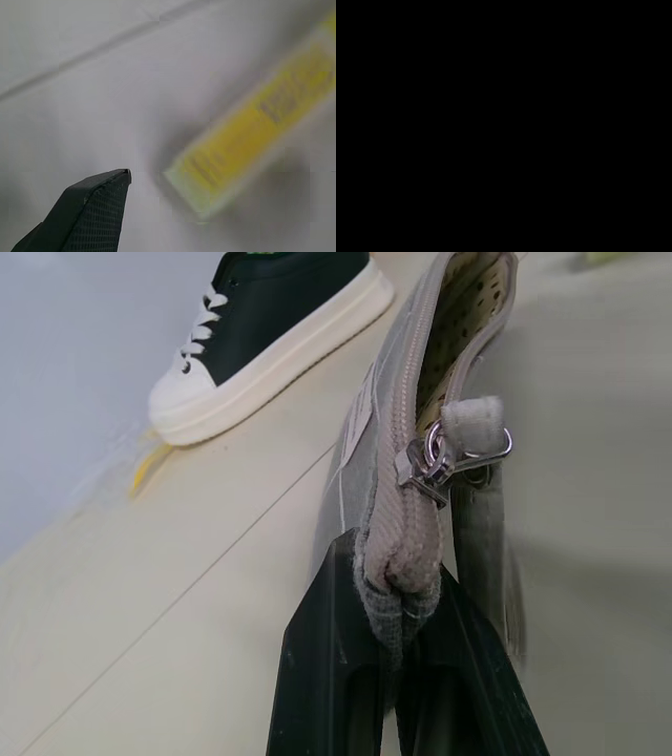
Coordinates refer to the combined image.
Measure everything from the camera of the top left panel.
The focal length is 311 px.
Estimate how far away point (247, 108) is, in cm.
11.3
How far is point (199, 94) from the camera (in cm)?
12.9
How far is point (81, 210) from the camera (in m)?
0.067
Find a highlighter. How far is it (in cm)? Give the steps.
Pixel: (287, 112)
Opposite edges: (280, 64), (322, 111)
Size in the image = sqrt((322 - 280)^2 + (111 - 64)^2) = 63 px
True size: about 2.3 cm
Distance = focal length * true size / size in the image = 311 * 2.3 / 63 = 11.4 cm
